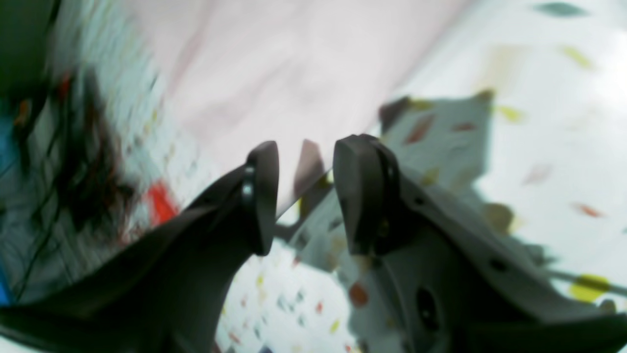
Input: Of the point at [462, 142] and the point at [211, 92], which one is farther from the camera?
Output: point at [211, 92]
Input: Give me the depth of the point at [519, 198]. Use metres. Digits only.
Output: 0.091
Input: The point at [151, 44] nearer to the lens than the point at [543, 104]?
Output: No
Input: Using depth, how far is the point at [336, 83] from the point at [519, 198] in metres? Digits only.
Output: 0.090
